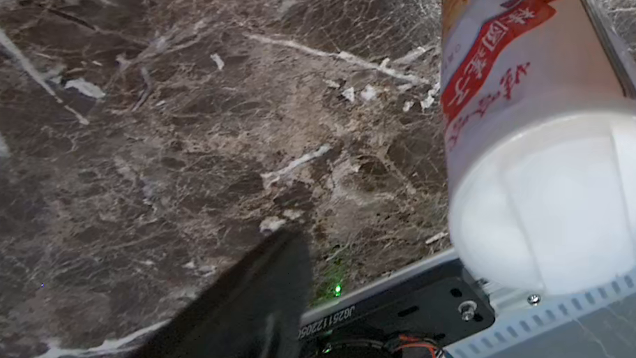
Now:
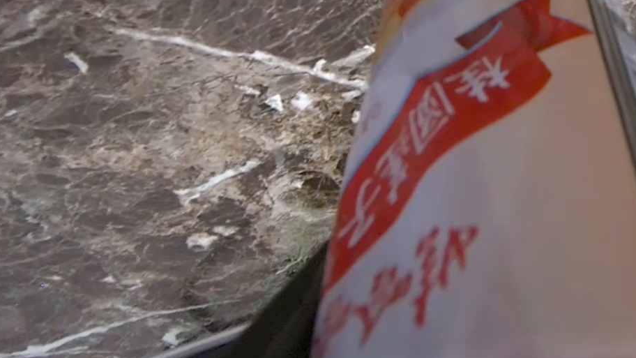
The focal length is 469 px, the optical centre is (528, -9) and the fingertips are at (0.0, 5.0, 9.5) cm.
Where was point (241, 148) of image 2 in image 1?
[318, 134]
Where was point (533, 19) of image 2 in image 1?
out of view
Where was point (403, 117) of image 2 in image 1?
[478, 41]
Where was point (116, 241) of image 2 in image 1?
[205, 224]
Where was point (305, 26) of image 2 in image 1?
[379, 31]
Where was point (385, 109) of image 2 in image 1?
[465, 39]
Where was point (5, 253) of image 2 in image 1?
[116, 235]
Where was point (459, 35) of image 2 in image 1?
[502, 3]
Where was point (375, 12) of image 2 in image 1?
[427, 20]
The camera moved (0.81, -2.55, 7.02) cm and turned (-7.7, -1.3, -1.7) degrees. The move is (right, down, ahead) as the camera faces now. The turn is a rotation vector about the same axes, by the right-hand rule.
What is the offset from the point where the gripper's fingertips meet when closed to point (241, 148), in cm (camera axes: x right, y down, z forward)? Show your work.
Match in image 1: (318, 134)
Lens distortion: small
With the camera's turn undone = (318, 134) rotated by (7.7, 1.3, 1.7) degrees = (334, 61)
Disparity in x = 334 − 241 = 93 px
Pixels from centre = 334 − 528 = -194 px
Depth = (focal length × move right − pixels from centre × move ahead) ÷ disparity = (469 × 0.81 − (-194) × 7.02) ÷ 93 = (379.89 − (-1361.88)) ÷ 93 = 1741.77 ÷ 93 = 18.7 cm
Right of the camera ≈ -11.4 cm
Down from the camera ≈ 5.8 cm
Offset = (right, down, depth) − fingertips = (-11.4, 5.8, 18.7) − (0.0, 5.0, 9.5) = (-11.4, 0.8, 9.2) cm
Between the fingers? no
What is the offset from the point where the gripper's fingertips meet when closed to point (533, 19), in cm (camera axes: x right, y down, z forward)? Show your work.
Match in image 1: out of view, so can't triangulate
Depth ≈ 8.7 cm
Right of the camera = (x − centre x) × depth ÷ focal length = (533 − 528) × 8.7 ÷ 469 = 0.1 cm
Down from the camera = (y − centre y) × depth ÷ focal length = (19 − (-9)) × 8.7 ÷ 469 = 0.5 cm
Offset = (right, down, depth) − fingertips = (0.1, 0.5, 8.7) − (0.0, 5.0, 9.5) = (0.1, -4.5, -0.8) cm
Between the fingers? no
